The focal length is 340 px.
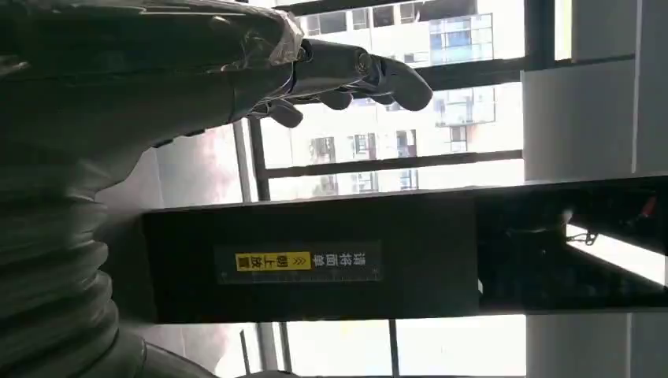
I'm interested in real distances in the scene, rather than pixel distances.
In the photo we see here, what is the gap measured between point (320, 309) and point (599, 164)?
2045 mm

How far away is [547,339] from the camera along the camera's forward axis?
1.876 m

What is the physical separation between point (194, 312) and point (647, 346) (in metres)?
2.254

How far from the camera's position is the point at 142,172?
416 mm

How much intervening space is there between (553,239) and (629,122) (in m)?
1.966

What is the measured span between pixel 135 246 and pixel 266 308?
0.560ft

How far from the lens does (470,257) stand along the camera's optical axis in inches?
14.35

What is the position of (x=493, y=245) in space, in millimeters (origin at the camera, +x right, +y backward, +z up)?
(165, -360, -59)

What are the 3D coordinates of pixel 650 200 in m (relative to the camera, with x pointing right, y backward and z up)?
(0.313, -0.335, -0.010)

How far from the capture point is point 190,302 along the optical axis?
41.6 cm

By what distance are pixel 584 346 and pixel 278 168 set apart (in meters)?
2.126

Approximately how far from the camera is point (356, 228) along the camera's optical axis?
378mm

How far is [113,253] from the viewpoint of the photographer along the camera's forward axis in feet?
1.181

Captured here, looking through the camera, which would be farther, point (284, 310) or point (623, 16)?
point (623, 16)

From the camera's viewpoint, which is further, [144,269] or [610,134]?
[610,134]

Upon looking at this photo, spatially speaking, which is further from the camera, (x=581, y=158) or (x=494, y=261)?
(x=581, y=158)

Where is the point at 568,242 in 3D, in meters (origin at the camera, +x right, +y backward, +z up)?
(0.240, -0.349, -0.054)

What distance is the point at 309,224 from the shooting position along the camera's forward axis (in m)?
0.385

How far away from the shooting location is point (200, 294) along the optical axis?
41.3cm

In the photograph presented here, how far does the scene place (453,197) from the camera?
14.19 inches

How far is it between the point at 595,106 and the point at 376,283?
2.025m
